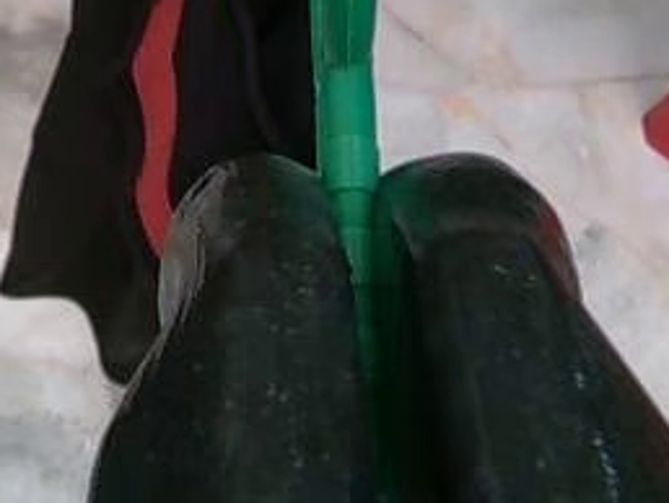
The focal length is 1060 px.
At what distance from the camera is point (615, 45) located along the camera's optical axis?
1121 millimetres

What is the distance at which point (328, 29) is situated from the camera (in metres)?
0.101

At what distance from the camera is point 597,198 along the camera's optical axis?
1032 millimetres

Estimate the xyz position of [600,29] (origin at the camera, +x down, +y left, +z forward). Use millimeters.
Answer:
(-239, -285, 1130)

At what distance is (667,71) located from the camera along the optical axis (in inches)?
43.87

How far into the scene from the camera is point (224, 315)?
0.226 ft

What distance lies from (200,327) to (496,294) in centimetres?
1.9

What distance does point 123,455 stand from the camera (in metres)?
0.065

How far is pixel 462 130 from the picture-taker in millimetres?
1049

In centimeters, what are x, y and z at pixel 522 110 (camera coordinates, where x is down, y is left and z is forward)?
(-14.4, -18.9, 106.9)

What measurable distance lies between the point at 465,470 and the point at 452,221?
22 mm

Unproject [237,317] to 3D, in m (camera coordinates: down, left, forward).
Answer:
(0.004, 0.006, 0.069)

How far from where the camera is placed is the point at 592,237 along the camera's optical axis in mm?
1013

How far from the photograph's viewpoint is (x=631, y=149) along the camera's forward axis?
1.063 m
